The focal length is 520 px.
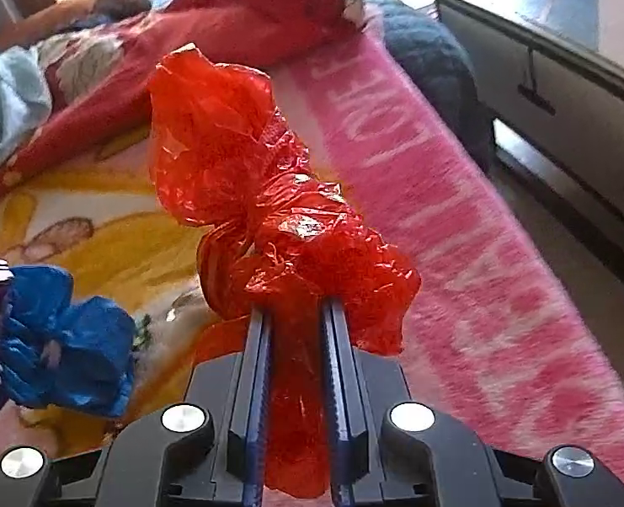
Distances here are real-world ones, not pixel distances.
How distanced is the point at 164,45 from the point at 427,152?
0.335 meters

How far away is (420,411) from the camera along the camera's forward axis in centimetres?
8.4

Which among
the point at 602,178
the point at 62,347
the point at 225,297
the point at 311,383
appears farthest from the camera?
the point at 602,178

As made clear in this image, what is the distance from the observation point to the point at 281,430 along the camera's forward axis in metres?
0.118

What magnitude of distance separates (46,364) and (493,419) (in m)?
0.179

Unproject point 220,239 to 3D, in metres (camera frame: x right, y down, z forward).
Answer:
(-0.027, -0.004, 0.150)

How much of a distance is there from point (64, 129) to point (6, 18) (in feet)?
3.630

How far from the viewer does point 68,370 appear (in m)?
0.171

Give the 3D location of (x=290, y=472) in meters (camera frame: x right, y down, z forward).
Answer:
(-0.005, 0.054, 0.119)

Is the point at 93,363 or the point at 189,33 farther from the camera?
the point at 189,33

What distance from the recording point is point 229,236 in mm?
150

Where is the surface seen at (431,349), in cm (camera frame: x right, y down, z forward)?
(5.7, 4.7, 24.1)

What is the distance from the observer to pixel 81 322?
177 millimetres

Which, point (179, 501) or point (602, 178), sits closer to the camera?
point (179, 501)

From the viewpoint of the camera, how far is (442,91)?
2.170ft

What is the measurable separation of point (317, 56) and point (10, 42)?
1110 millimetres

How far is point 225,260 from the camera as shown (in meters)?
0.146

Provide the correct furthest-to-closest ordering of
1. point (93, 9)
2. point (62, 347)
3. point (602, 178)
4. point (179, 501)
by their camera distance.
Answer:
point (93, 9) > point (602, 178) > point (62, 347) > point (179, 501)

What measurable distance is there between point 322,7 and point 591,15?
1.581 ft

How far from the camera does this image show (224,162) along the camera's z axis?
158 mm

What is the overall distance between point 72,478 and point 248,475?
2.9 cm

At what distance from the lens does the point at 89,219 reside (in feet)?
1.344

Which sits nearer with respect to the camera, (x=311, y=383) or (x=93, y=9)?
(x=311, y=383)
